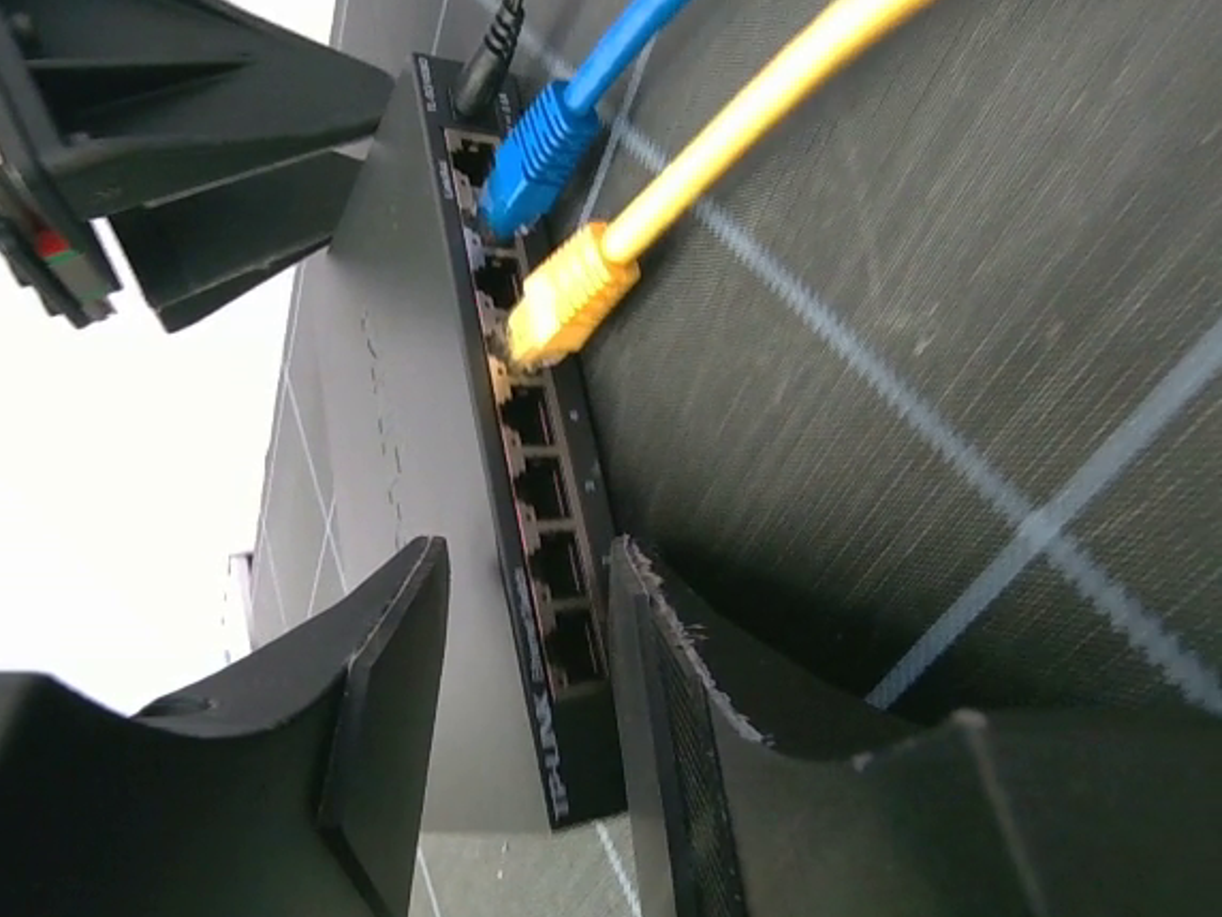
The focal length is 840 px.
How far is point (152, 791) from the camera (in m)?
0.047
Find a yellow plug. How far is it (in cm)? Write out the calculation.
Location: (577, 283)
Edges: (535, 269), (594, 328)
Apparent size = √((594 - 535)² + (328 - 269)²) = 83 px
Physical size ≈ 1.5 cm
Distance = focal length × physical size / apparent size = 840 × 1.5 / 83 = 15.2 cm
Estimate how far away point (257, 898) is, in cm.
6.4
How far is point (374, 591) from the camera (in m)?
0.117
